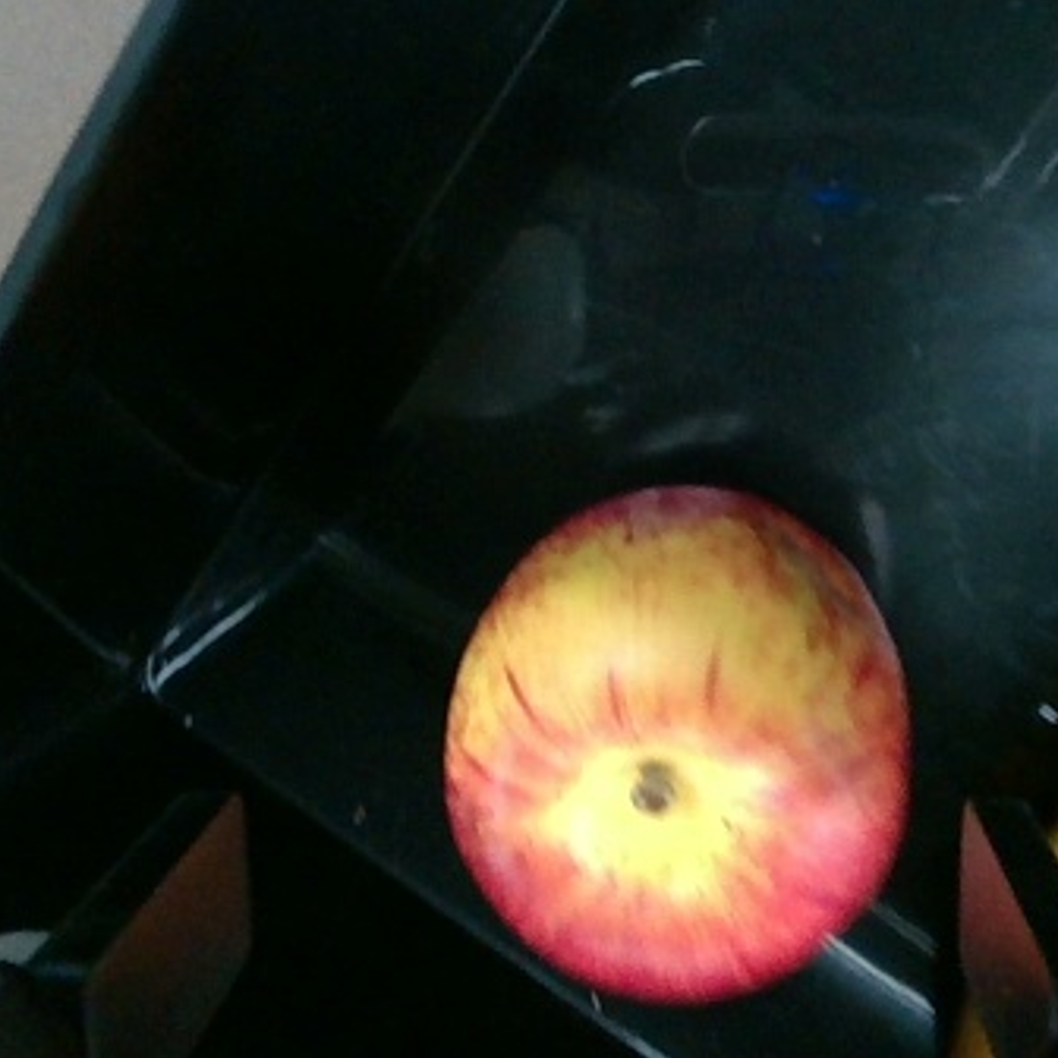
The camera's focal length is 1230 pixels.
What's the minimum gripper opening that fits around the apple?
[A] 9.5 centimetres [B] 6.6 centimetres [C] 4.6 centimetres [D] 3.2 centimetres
[B] 6.6 centimetres
